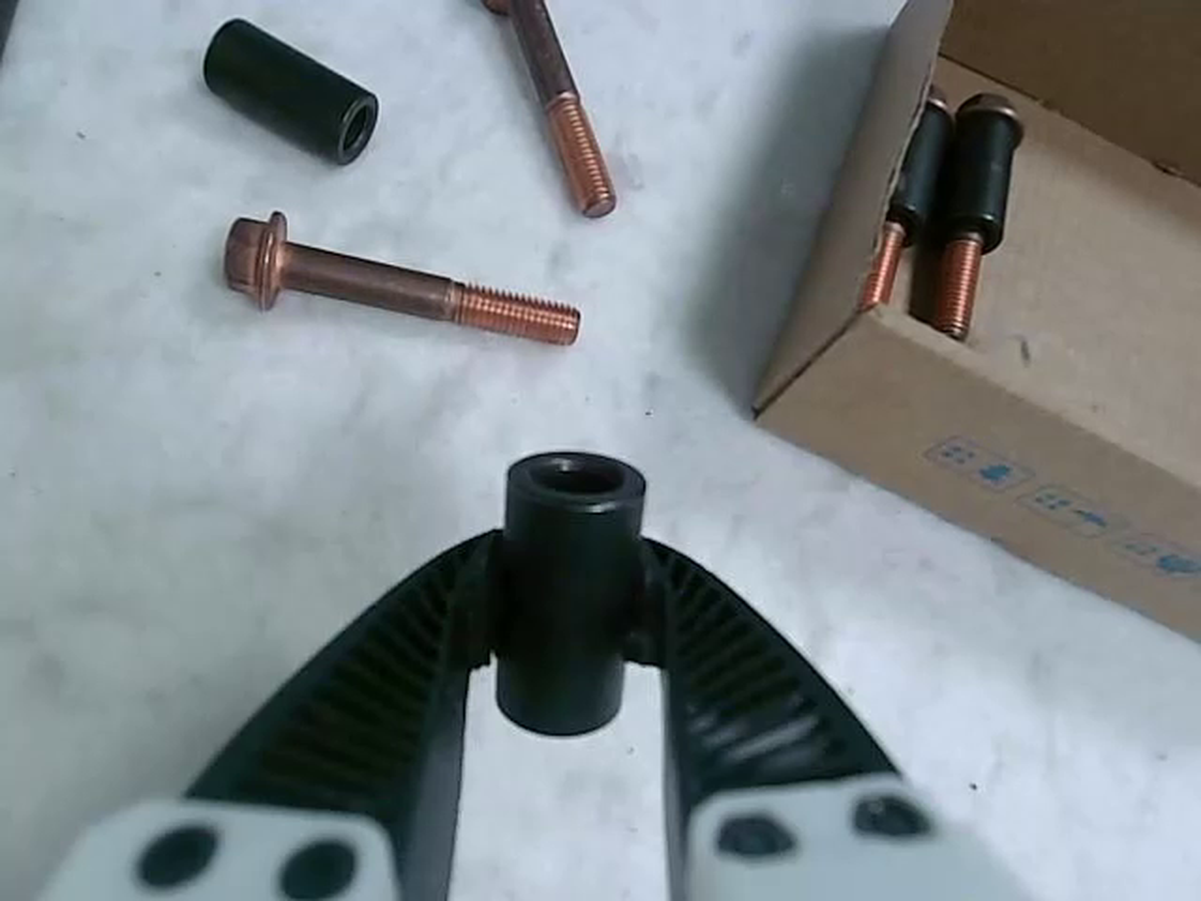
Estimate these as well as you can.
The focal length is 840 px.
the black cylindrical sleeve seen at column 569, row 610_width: 0.022 m
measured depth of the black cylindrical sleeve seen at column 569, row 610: 0.119 m
